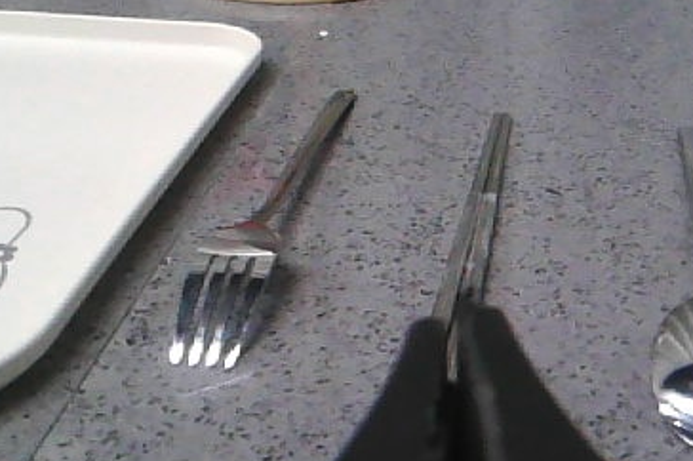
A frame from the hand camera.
Question: Which side edge of the image is the plate at 10,140 close to, right or left?
A. right
B. left
Answer: B. left

Question: A hand reaching in from which edge of the photo is less likely to knock the plate at 10,140, right or left?
A. right
B. left
Answer: A. right

